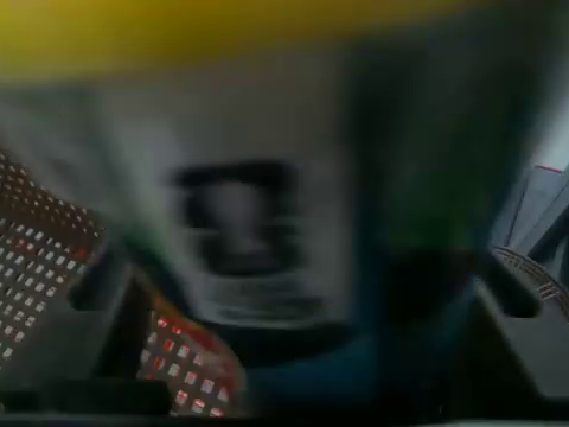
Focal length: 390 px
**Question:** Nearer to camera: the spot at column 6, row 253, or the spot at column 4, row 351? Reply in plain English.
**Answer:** That's the spot at column 4, row 351.

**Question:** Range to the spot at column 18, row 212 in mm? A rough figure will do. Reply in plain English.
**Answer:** It's 275 millimetres away.

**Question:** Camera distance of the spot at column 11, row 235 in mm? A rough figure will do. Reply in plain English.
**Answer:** Its depth is about 280 millimetres.

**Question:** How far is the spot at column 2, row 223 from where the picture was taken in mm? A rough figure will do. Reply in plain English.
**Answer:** 288 millimetres from the camera.

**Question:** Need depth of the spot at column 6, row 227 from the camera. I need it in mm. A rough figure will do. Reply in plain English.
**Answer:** I'd say 285 millimetres.

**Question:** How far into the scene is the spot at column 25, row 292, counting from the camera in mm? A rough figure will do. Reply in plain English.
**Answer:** Roughly 251 millimetres from the viewpoint.

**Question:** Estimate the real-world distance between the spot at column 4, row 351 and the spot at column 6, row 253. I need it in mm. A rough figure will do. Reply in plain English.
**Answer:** Somewhere around 76 millimetres.

